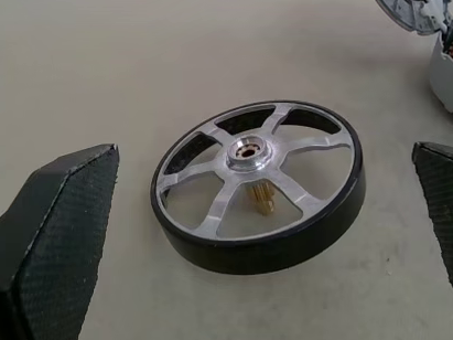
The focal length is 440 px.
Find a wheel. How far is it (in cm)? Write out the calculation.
Location: (247, 161)
Edge pixels: (159, 221), (362, 154)
Apparent size = √((362 - 159)² + (221 - 154)²) = 214 px
Real size ≈ 7.6 cm
Depth = focal length · real size / apparent size = 440 · 7.6 / 214 = 15.6 cm
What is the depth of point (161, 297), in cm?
15.3
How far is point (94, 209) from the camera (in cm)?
8.5
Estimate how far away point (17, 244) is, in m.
0.060
